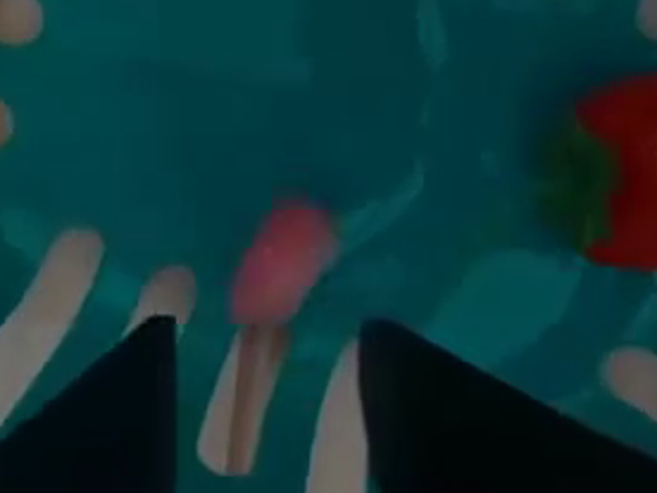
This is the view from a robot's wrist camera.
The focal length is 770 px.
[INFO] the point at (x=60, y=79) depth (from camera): 17.6 cm
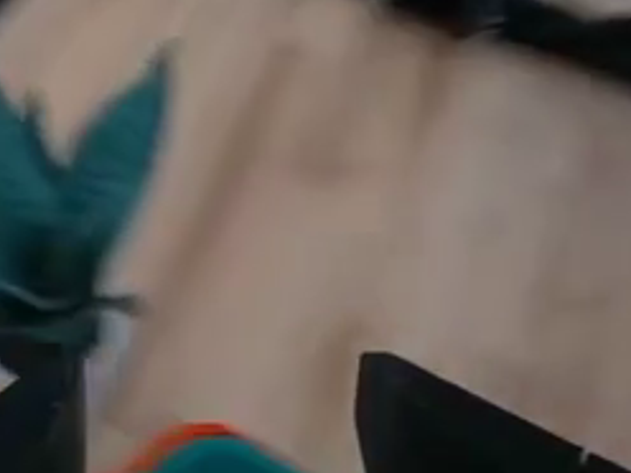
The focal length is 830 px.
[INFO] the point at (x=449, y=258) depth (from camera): 67.5 cm
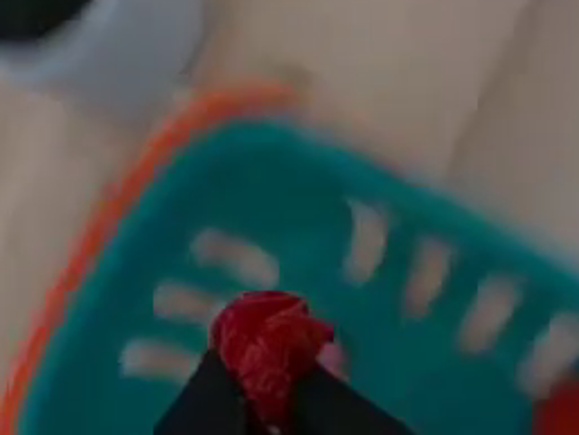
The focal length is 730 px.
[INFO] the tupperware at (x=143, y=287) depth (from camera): 26.1 cm
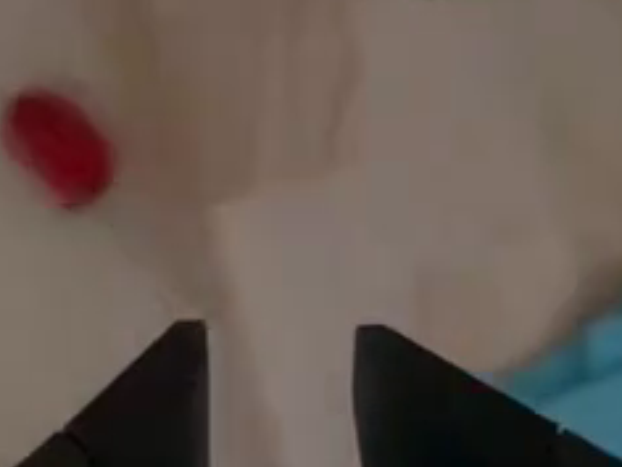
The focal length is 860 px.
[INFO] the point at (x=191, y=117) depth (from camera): 20.6 cm
